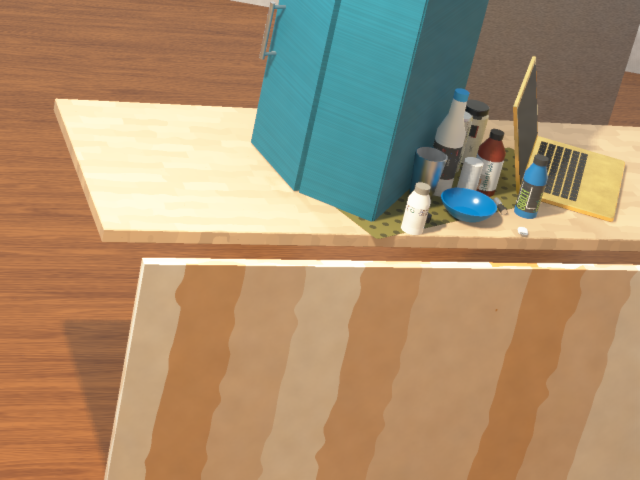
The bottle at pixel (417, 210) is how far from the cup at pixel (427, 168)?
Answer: 0.14 m
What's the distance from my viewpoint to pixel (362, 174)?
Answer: 3.27 m
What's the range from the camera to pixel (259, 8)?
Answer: 6.69 m
